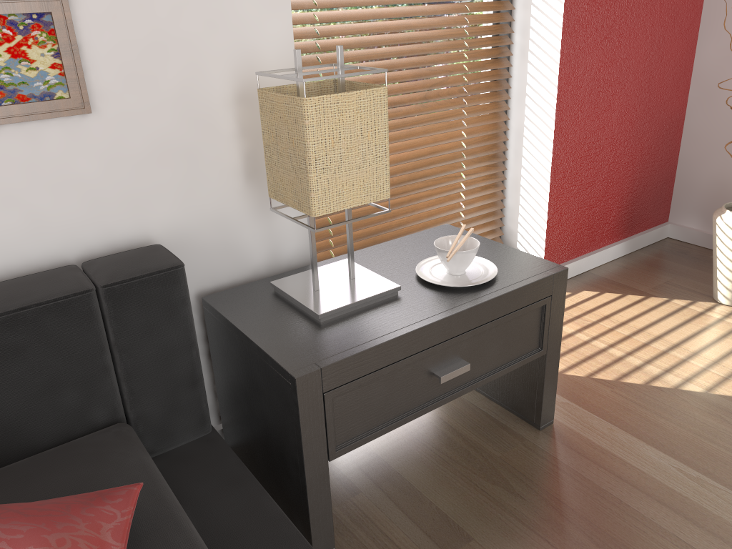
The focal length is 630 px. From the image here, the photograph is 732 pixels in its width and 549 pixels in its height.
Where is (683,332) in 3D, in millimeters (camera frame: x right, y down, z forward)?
(983, 178, 1966)

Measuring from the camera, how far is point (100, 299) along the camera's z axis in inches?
43.0

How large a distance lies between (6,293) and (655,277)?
2.10 m

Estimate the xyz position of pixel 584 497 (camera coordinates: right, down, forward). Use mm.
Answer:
(465, 474, 1350)

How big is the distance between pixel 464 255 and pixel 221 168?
542 mm

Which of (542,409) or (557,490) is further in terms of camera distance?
(542,409)

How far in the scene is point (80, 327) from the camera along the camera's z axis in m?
1.07

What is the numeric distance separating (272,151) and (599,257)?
1.64 m

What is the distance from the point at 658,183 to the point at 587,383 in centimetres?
120

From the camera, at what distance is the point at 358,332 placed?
1.18 meters

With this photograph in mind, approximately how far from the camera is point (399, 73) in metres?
1.87

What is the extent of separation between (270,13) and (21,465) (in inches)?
37.6

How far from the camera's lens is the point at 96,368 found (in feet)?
3.64

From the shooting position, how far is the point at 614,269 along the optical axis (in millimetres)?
2411

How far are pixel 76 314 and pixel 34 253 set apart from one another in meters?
0.20

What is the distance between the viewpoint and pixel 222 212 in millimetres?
1363

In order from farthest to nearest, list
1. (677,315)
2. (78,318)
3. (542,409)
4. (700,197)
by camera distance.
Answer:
(700,197), (677,315), (542,409), (78,318)

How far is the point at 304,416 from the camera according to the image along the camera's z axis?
1.08 m

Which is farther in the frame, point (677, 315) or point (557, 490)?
point (677, 315)

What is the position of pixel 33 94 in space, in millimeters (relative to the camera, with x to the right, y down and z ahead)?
(-570, -309, 1086)

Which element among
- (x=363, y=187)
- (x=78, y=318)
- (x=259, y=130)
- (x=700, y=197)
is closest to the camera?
(x=78, y=318)

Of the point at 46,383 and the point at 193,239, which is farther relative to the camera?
the point at 193,239

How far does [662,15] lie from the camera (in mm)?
2223
